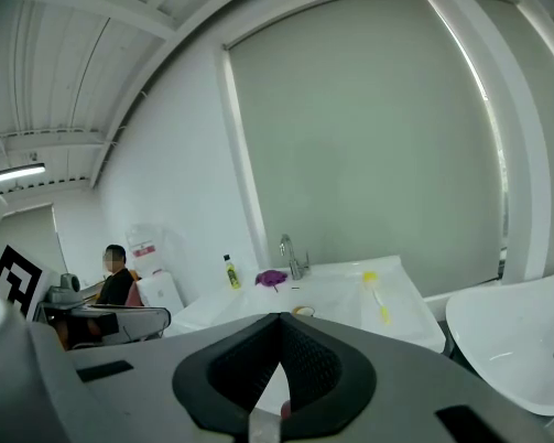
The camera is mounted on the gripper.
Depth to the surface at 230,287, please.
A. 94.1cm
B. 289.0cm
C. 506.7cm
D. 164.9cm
A.
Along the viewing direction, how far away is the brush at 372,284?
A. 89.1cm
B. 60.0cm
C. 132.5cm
B.
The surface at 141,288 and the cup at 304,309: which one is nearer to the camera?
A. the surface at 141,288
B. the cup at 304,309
B.
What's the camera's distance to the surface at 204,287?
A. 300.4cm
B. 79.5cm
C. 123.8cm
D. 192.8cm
C.
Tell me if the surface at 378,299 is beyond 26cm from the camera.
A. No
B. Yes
B.
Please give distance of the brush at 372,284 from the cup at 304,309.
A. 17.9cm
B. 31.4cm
B.
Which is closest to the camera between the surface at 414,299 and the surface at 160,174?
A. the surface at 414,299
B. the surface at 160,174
A.
